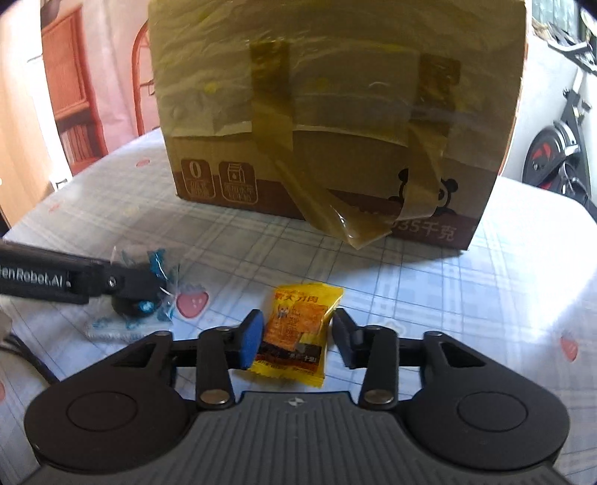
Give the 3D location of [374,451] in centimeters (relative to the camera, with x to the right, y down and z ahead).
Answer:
(1.4, 3.7, 4.0)

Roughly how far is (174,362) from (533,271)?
286mm

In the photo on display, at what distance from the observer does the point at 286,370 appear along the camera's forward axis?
0.124m

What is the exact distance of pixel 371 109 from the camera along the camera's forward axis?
162 millimetres

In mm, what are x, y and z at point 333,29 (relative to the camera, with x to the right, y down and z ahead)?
(23, -137, 132)

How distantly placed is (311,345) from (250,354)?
3.9 centimetres

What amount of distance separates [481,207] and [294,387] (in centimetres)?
18.5

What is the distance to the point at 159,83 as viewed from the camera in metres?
0.190

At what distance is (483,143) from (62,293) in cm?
26.3

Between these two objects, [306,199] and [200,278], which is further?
[200,278]

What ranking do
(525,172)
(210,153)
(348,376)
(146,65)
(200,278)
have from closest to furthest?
(348,376) → (200,278) → (210,153) → (146,65) → (525,172)

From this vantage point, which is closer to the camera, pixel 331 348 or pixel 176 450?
pixel 176 450

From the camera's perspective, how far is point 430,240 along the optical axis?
8.49 inches

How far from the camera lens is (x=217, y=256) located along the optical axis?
219 mm

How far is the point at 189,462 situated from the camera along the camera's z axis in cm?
3.6

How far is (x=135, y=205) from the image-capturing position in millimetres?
285

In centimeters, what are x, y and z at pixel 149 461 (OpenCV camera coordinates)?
(-2.6, 3.8, 3.4)

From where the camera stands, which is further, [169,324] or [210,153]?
[210,153]

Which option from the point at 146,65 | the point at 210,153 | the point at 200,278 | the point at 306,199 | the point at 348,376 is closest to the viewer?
the point at 348,376

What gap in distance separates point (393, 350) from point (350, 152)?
0.150 metres

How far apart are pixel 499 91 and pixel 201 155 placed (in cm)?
24.3

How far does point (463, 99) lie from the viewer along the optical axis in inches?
5.36

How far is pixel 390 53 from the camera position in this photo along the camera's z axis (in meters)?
0.133
